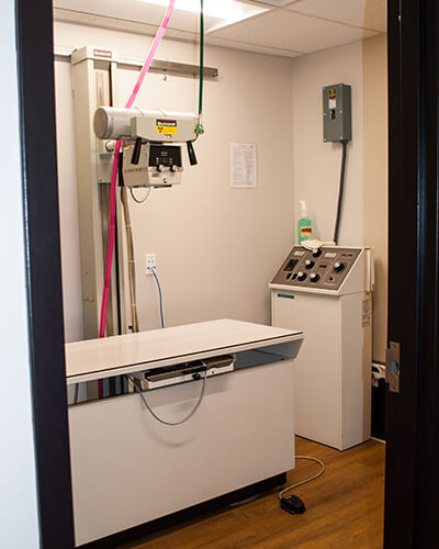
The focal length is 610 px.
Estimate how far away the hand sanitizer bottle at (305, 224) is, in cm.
412.5
